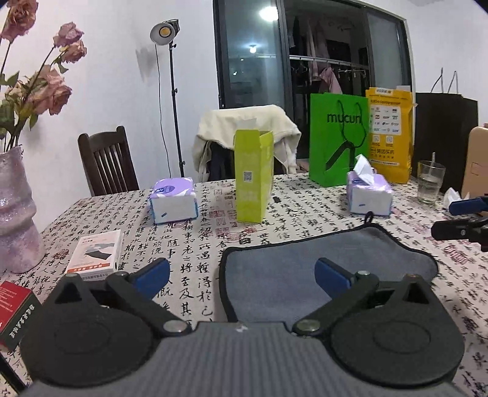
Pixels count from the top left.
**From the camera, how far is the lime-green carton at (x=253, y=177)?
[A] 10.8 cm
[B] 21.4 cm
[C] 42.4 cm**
C

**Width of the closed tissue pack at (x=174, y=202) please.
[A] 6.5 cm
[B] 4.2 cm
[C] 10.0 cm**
C

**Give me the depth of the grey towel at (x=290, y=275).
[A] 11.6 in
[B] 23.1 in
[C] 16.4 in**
A

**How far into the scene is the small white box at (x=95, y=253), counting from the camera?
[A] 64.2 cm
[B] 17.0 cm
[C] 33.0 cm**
C

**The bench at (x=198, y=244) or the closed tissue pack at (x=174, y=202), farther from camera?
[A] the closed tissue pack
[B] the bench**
A

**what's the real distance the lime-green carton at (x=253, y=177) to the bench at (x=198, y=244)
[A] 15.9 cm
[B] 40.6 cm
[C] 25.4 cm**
A

